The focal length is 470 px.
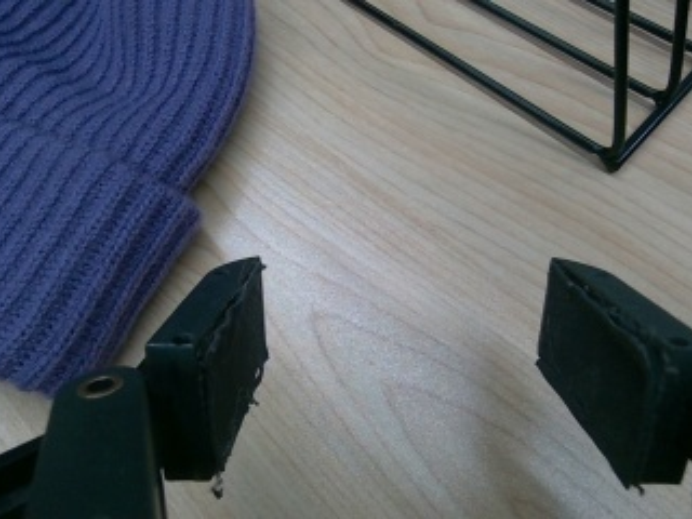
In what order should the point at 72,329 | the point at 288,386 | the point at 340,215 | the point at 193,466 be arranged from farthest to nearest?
1. the point at 340,215
2. the point at 288,386
3. the point at 72,329
4. the point at 193,466

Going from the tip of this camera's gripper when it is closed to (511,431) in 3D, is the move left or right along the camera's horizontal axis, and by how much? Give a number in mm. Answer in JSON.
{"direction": "right", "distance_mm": 28}

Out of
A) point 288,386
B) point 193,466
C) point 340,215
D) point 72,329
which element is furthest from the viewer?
point 340,215

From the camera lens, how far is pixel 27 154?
11.9cm

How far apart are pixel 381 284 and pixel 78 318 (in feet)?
0.247

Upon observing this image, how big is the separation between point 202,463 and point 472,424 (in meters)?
0.072

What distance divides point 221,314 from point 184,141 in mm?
78

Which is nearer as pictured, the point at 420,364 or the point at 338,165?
the point at 420,364

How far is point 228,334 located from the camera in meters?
0.074

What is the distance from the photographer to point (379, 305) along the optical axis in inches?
5.20

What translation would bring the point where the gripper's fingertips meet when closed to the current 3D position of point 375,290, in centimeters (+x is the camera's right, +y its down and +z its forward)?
(-0.4, 0.3, 2.2)

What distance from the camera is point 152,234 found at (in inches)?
4.79

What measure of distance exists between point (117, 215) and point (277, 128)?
2.76 inches

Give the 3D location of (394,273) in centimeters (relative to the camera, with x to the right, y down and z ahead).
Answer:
(1.4, 0.4, 13.6)

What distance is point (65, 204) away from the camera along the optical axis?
110mm

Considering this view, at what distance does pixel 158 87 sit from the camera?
151 millimetres

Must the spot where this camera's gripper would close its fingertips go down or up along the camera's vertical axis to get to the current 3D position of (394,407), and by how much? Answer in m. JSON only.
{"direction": "down", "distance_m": 0.031}

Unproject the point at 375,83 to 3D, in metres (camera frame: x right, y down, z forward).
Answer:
(0.011, -0.064, 0.169)

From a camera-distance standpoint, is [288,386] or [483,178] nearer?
[288,386]

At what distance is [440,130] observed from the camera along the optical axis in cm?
15.8

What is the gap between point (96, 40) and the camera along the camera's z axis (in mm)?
175

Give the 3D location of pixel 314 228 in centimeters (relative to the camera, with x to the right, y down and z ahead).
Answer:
(-0.9, -1.0, 14.5)

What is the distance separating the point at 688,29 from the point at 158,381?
213 millimetres

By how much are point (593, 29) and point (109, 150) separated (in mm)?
174

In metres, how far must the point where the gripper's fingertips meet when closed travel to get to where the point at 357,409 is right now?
0.034

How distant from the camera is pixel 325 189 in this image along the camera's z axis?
15.1cm

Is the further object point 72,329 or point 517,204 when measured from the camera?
point 517,204
